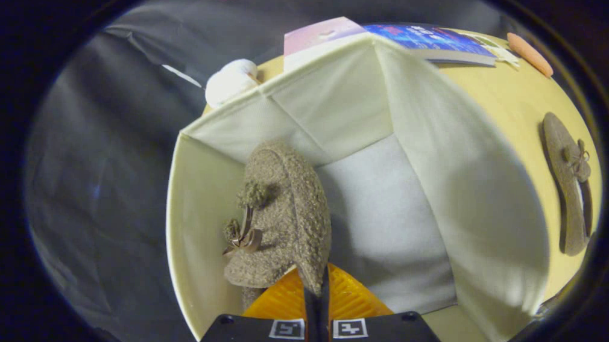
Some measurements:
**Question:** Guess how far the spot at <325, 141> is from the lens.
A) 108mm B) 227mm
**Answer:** B

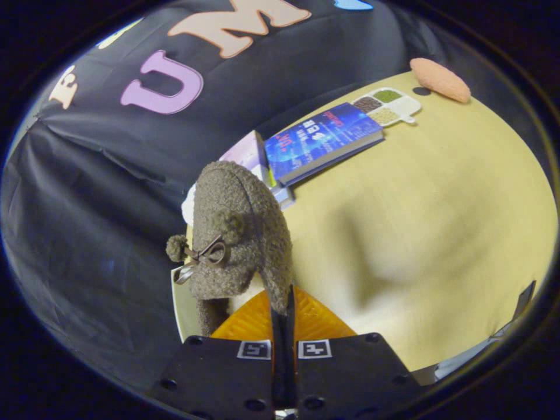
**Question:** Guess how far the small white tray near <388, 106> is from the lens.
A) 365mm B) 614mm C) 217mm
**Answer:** A

